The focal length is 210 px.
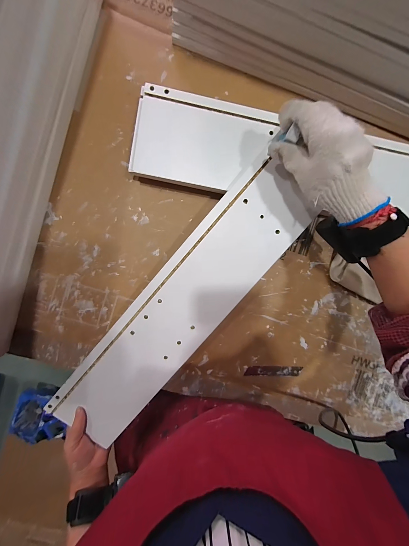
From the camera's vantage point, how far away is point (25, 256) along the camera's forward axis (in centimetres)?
31.3

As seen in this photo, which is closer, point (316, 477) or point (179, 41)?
point (316, 477)

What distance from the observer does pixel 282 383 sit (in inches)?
14.55

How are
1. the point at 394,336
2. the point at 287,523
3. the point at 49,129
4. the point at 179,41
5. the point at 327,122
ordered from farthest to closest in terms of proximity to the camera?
the point at 179,41 > the point at 49,129 > the point at 394,336 > the point at 327,122 > the point at 287,523

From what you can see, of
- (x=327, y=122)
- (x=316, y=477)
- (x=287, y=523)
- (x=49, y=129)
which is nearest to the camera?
(x=287, y=523)

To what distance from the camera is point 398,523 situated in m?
0.135

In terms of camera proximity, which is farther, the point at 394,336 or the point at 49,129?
the point at 49,129

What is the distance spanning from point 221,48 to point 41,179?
0.321m

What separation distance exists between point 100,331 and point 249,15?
0.480m

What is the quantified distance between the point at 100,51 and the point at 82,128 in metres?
0.113

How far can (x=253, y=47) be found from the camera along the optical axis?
30.2 centimetres

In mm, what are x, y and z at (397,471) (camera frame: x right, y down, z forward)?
(151, 155, 168)

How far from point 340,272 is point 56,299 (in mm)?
457

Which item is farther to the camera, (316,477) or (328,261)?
(328,261)

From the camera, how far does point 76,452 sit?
318 mm

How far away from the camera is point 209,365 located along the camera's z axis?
359mm

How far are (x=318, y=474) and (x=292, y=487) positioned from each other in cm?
2.6

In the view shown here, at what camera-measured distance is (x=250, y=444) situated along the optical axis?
198mm

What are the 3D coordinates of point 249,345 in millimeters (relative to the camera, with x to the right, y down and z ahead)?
(76, 122, 362)

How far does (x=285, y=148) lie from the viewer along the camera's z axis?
0.247 metres

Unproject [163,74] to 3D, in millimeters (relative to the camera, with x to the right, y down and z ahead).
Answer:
(-61, -301, 325)

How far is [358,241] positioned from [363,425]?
359 millimetres

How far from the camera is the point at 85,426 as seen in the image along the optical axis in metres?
0.335
